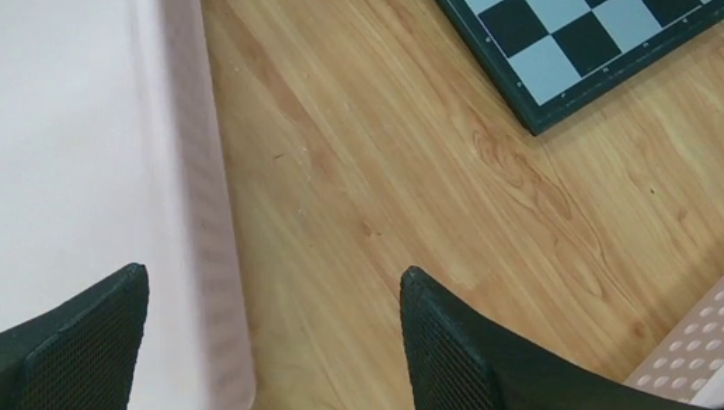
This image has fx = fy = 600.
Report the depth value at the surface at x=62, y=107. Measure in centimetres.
Approx. 26.7 centimetres.

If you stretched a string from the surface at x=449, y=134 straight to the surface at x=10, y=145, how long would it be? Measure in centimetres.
Approx. 26.0 centimetres.

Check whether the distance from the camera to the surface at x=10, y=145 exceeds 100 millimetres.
Yes.

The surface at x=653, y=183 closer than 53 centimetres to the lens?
Yes.

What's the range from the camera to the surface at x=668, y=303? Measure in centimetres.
Approx. 40.5 centimetres.

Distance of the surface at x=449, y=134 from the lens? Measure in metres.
Approx. 0.401 metres.

